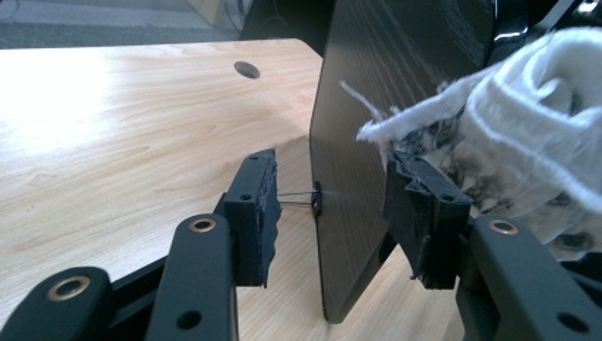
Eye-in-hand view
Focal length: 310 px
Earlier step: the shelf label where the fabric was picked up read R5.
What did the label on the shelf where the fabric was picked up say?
R5

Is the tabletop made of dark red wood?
No, the tabletop is a light, pale wood colour.

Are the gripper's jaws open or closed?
Open

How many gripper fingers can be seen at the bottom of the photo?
Two gripper fingers can be seen.

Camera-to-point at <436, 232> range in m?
Maybe 0.077 m.

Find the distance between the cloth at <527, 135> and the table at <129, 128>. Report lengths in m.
Best guess: 0.377 m.

